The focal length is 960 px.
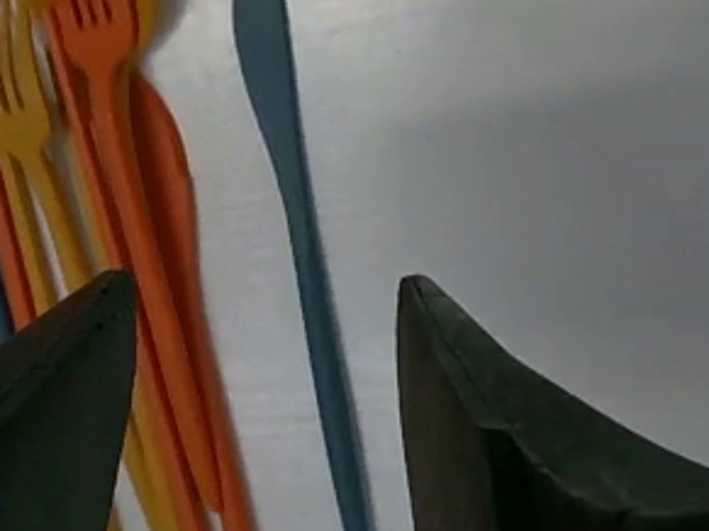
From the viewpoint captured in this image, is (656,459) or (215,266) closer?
(656,459)

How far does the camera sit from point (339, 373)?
0.270 m

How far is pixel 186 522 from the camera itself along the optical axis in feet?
0.958

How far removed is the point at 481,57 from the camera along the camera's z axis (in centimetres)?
23.6

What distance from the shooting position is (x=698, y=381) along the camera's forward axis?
0.826 feet

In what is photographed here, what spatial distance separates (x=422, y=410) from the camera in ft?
0.383

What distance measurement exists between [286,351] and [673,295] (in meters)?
0.104

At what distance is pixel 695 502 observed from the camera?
6.7 cm

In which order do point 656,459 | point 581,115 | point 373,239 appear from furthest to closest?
point 373,239, point 581,115, point 656,459

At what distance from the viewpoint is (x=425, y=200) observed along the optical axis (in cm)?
25.0

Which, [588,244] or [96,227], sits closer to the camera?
[588,244]

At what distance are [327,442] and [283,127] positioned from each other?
9.0 cm

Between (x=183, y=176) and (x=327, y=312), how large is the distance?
54 mm

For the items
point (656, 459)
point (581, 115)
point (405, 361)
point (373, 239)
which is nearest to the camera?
point (656, 459)

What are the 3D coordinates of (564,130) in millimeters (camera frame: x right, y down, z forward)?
(52, -34, 238)

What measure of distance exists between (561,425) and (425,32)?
0.164 metres

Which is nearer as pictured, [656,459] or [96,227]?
[656,459]

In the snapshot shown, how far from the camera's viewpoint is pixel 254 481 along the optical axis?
0.941 feet

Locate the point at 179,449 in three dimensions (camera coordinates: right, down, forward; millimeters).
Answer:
(-52, 54, 285)

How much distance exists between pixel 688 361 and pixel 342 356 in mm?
90

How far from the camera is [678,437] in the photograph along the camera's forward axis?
258 mm

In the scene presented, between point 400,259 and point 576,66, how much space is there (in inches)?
2.64

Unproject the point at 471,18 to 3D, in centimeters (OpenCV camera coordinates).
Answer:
(2.9, -6.1, 23.3)
